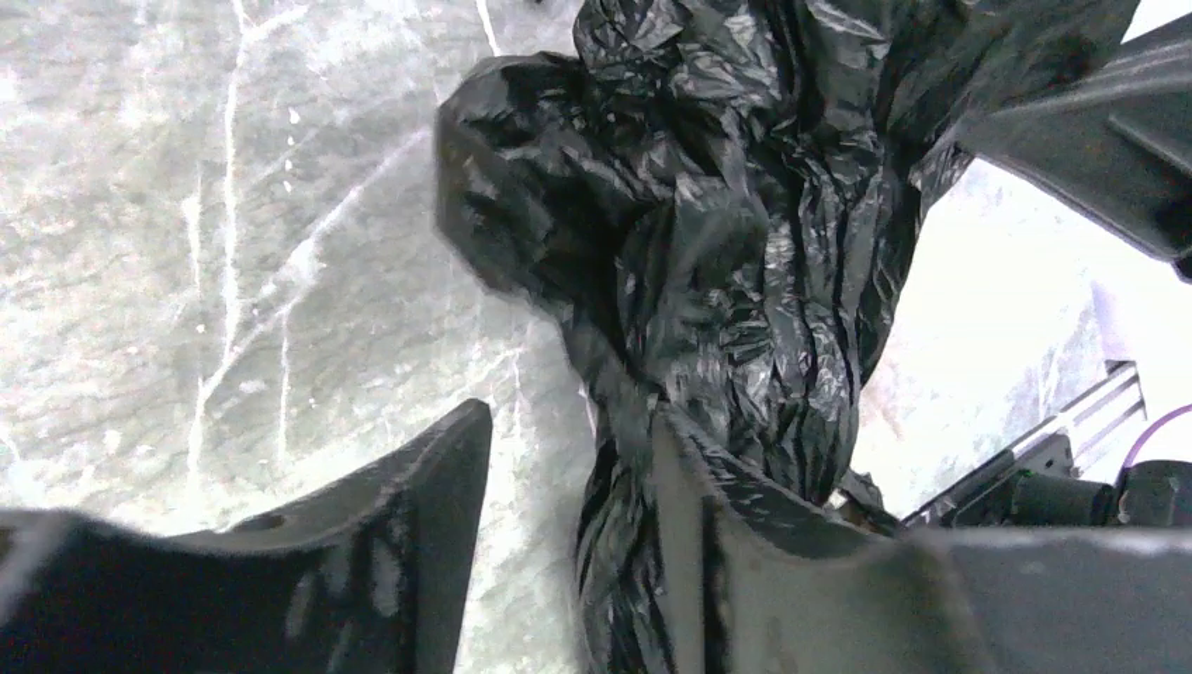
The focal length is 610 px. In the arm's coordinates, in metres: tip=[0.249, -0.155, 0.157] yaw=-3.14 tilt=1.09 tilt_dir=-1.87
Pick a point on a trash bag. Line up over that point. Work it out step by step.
Trash bag: at (697, 174)
Spot straight below the gripper: (420, 410)
Gap right in the image ≈ 0.028 m
Gap up in the image ≈ 0.061 m
Image right, in the arm's axes = (cos(yaw), sin(yaw)) = (cos(-3.14), sin(-3.14)) = (-1.000, -0.002)
Image up, in the arm's axes = (-sin(yaw), cos(yaw)) = (0.002, -1.000)
Move = gap right × image right + gap up × image up = 0.028 × (-1.000, -0.002) + 0.061 × (0.002, -1.000) = (-0.028, -0.061) m
Target = tip + move = (0.249, -0.155) + (-0.028, -0.061) = (0.221, -0.216) m
Distance to move = √((-0.028)² + (-0.061)²) = 0.067 m
Lined up before the move (within 0.02 m)? 0.067 ≥ 0.02, so no
